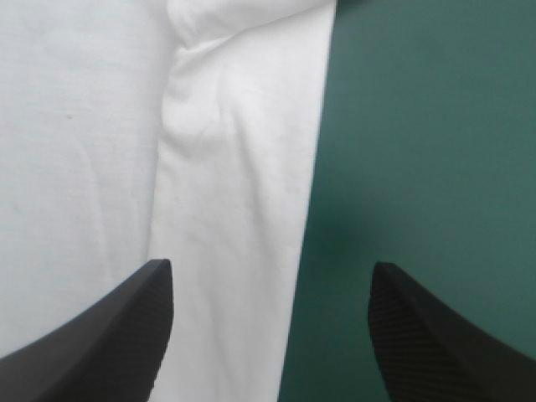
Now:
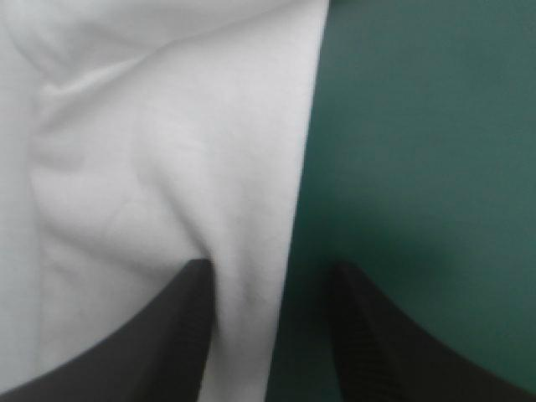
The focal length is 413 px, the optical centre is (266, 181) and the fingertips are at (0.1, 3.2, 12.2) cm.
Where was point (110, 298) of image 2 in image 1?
[194, 188]
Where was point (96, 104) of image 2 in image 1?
[201, 63]
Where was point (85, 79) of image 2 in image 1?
[200, 46]
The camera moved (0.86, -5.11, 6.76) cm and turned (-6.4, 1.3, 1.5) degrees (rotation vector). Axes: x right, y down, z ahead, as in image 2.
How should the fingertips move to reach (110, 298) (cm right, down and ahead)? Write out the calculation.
Match in image 1: (194, 188)
Lens distortion: small
Without the rotation = (194, 188) rotated by (6.4, -1.3, -1.5) degrees = (184, 144)
Disparity in y = 144 − 298 = -154 px
Pixels from centre = 144 − 181 = -37 px
Depth = (focal length × move down − pixels from centre × move ahead) / disparity = (413 × (-5.11) − (-37) × 6.76) / (-154) = (-2110.43 − (-250.12)) / (-154) = -1860.31 / (-154) = 12.1 cm
Right of the camera = (x − centre x) × depth / focal length = (110 − 266) × 12.1 / 413 = -4.6 cm
Down from the camera = (y − centre y) × depth / focal length = (298 − 181) × 12.1 / 413 = 3.4 cm
From the fingertips = (right, down, depth) − fingertips = (-4.6, 3.4, 12.1) − (0.1, 3.2, 12.2) = (-4.7, 0.2, -0.1) cm
Between the fingers? maybe
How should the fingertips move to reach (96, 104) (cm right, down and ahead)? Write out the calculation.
Match in image 1: (201, 63)
Lens distortion: small
Without the rotation = (201, 63) rotated by (6.4, -1.3, -1.5) degrees = (185, 13)
Disparity in y = 13 − 104 = -91 px
Pixels from centre = 13 − 181 = -168 px
Depth = (focal length × move down − pixels from centre × move ahead) / disparity = (413 × (-5.11) − (-168) × 6.76) / (-91) = (-2110.43 − (-1135.68)) / (-91) = -974.75 / (-91) = 10.7 cm
Right of the camera = (x − centre x) × depth / focal length = (96 − 266) × 10.7 / 413 = -4.4 cm
Down from the camera = (y − centre y) × depth / focal length = (104 − 181) × 10.7 / 413 = -2.0 cm
From the fingertips = (right, down, depth) − fingertips = (-4.4, -2.0, 10.7) − (0.1, 3.2, 12.2) = (-4.5, -5.2, -1.5) cm
Between the fingers? no
